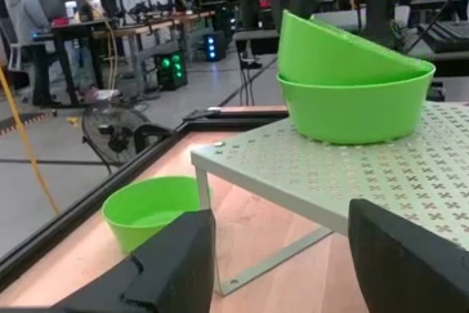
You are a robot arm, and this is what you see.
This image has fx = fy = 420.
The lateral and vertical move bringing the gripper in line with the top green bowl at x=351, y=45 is 7 centimeters right and 2 centimeters up.
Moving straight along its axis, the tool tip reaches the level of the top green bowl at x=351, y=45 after 20 centimeters.
